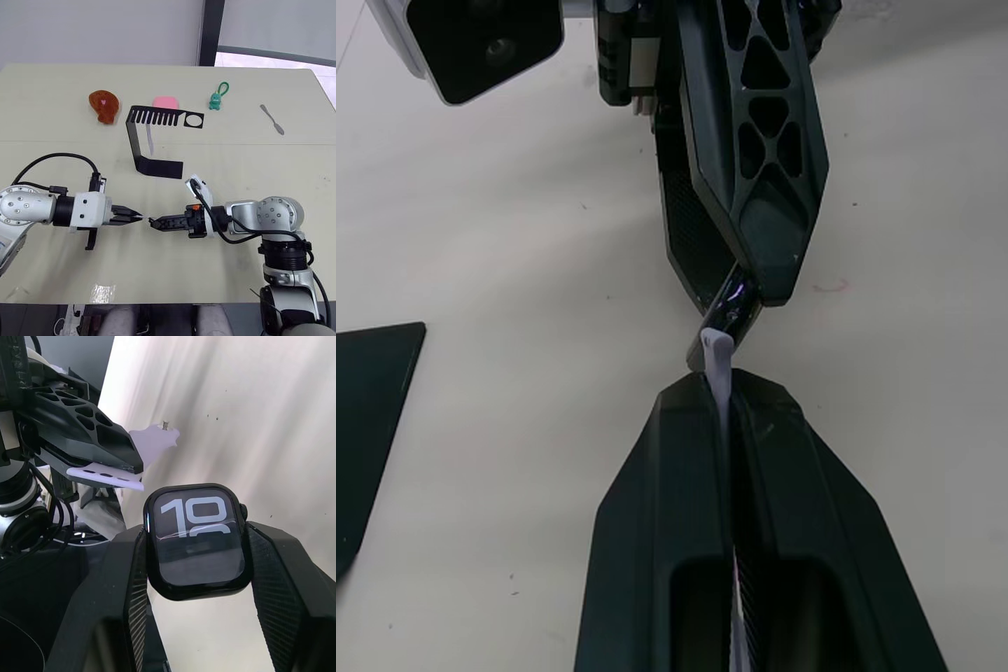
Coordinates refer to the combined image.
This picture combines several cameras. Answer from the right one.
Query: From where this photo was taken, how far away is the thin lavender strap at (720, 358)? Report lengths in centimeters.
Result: 9.0 cm
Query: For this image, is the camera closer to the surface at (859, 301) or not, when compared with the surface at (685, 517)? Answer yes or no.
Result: No
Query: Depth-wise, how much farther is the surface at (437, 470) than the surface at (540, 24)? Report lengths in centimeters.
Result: 8.3 cm
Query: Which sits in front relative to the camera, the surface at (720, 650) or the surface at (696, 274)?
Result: The surface at (720, 650)
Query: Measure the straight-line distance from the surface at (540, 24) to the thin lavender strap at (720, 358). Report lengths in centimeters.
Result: 10.2 cm
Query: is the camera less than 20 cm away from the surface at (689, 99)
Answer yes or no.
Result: Yes
